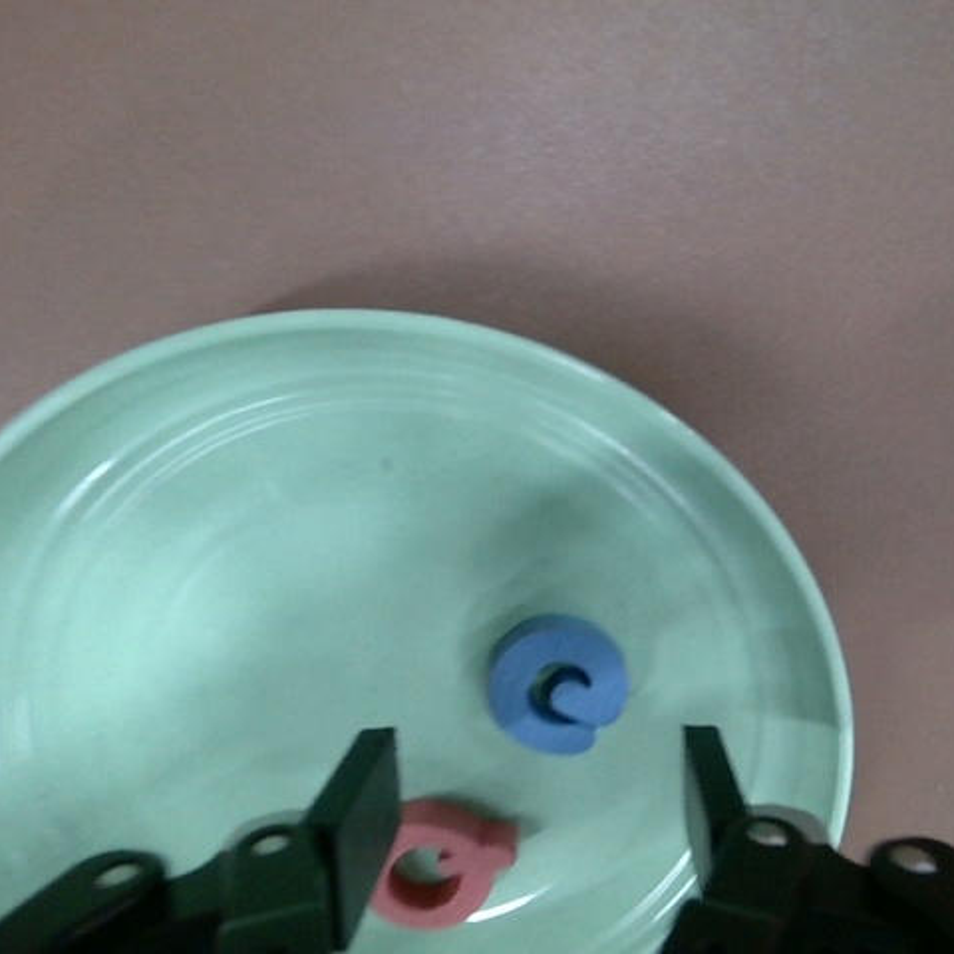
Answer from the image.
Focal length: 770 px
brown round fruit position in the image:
Not in frame
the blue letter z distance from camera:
17.3 centimetres
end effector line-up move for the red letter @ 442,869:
Left by 2.4 centimetres, down by 3.6 centimetres
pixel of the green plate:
187,597
